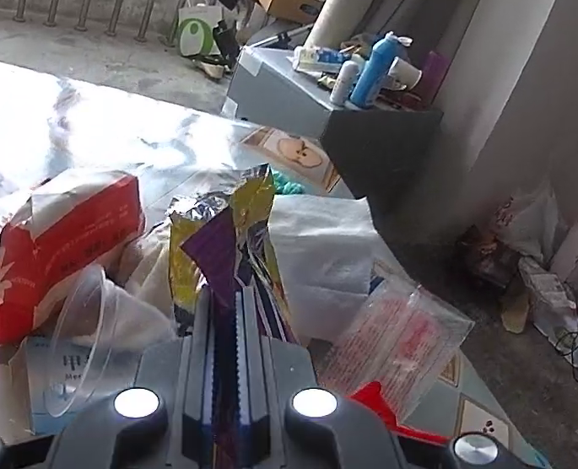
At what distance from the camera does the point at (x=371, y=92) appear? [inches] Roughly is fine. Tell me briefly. In camera coordinates, the point at (x=371, y=92) has a depth of 48 inches.
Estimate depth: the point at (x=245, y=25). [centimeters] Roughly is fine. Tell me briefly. In this image, the depth of the point at (x=245, y=25) is roughly 184 centimeters.
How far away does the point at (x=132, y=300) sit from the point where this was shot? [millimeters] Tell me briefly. Seen from the camera, the point at (x=132, y=300) lies at a depth of 270 millimeters.
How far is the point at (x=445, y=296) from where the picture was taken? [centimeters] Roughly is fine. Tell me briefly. From the lens, the point at (x=445, y=296) is about 147 centimeters away.
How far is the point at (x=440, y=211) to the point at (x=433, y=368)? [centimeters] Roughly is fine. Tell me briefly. Straight-line distance, the point at (x=440, y=211) to the point at (x=433, y=368): 133 centimeters.
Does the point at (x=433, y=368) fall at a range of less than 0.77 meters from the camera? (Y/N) Y.
